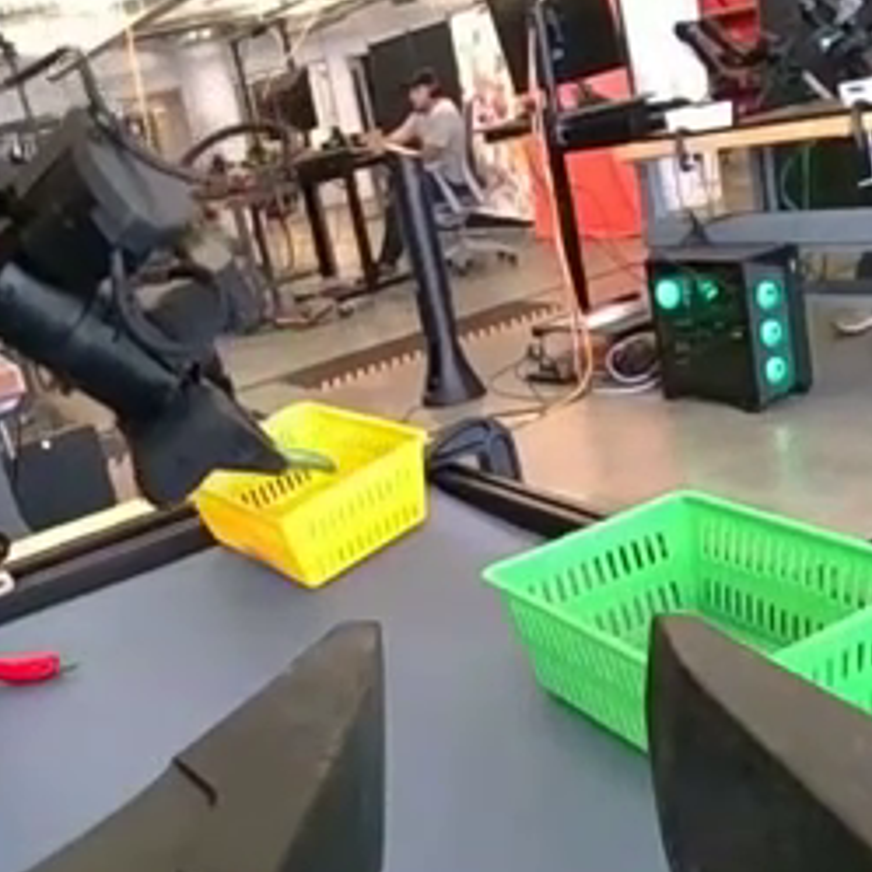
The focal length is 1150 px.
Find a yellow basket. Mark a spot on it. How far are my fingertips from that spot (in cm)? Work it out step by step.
Where the fingertips would meet: at (503, 680), depth ≈ 10.9 cm
Yellow basket: at (306, 523), depth ≈ 64.9 cm
Forward = object depth − fingertip depth = 64.9 − 10.9 = 54.0 cm
Right of the fingertips ≈ -6.0 cm
Down from the fingertips ≈ 0.3 cm
Distance = √(forward² + right² + down²) = √(54.0² + (-6.0)² + 0.3²) = 54.3 cm
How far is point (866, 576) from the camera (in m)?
0.431
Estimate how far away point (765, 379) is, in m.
3.354
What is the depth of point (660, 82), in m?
3.480
